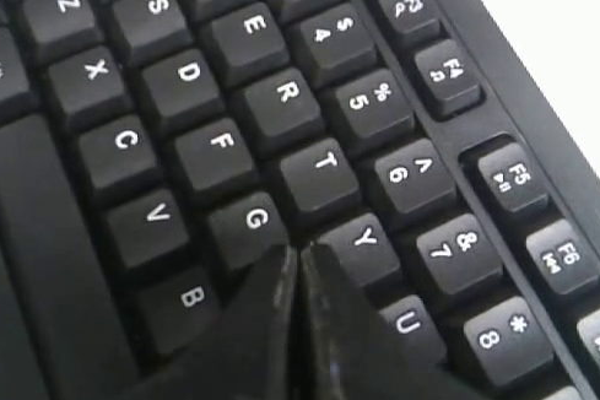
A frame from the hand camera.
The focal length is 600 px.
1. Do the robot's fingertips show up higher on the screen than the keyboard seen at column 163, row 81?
No
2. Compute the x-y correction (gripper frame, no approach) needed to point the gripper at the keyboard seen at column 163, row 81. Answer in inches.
Left by 1.2 inches, up by 1.6 inches
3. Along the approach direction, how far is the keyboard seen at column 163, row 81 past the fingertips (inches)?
1.4 inches
